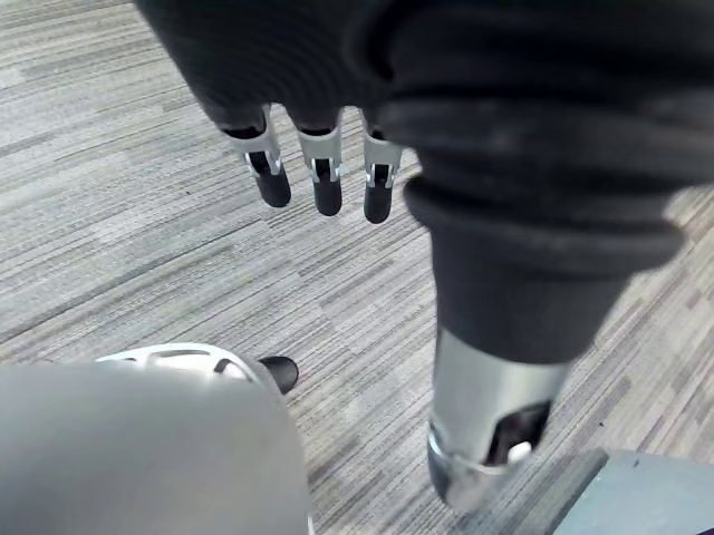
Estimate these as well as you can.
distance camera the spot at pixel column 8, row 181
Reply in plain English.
53.2 centimeters, roughly.
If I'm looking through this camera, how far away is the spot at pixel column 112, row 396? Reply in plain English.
Approximately 16.2 centimeters.
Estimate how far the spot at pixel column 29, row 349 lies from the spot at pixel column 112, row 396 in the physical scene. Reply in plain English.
Just about 48.3 centimeters.
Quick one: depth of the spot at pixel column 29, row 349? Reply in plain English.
Roughly 47.9 centimeters.
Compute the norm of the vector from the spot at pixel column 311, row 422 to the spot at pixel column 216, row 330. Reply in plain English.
That's roughly 21.5 centimeters.
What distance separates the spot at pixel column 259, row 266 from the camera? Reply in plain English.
Estimated at 59.4 centimeters.
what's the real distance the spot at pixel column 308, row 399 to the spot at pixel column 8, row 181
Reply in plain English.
It comes to 59.6 centimeters.
